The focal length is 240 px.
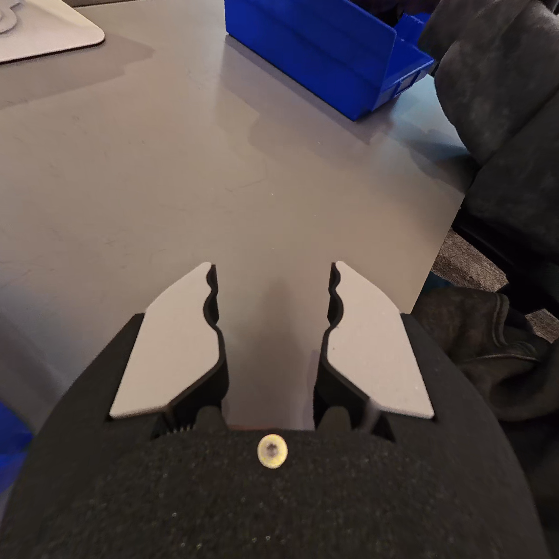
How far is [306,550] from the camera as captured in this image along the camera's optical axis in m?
0.037

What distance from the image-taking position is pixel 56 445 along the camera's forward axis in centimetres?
5.3

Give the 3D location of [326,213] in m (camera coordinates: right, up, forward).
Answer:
(0.051, 0.071, 0.264)

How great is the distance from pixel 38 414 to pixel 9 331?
0.058 m

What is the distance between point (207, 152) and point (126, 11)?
0.314 meters

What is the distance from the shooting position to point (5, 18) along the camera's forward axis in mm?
276

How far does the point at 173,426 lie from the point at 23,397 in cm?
14.5

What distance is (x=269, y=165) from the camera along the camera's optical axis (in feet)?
0.912

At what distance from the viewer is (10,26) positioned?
274 millimetres

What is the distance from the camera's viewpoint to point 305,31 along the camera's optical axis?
32.2 cm

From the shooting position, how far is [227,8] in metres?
0.368

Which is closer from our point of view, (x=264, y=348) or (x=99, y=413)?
(x=99, y=413)

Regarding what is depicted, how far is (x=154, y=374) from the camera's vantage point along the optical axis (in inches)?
2.66

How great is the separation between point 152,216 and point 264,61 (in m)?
0.345

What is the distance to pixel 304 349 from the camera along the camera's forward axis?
0.622ft

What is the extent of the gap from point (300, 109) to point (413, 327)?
0.364 metres

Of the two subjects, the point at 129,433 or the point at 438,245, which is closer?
the point at 129,433

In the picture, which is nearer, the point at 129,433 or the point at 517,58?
the point at 129,433

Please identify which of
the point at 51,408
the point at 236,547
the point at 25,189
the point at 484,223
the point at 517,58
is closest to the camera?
the point at 236,547

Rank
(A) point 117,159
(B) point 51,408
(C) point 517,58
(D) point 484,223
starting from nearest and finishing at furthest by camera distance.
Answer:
(B) point 51,408
(A) point 117,159
(C) point 517,58
(D) point 484,223

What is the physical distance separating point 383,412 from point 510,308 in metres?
0.450

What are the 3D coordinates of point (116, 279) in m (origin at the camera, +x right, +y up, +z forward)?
(-0.122, 0.000, 0.181)

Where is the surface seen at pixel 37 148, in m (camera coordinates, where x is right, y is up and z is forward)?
(-0.218, 0.118, 0.218)
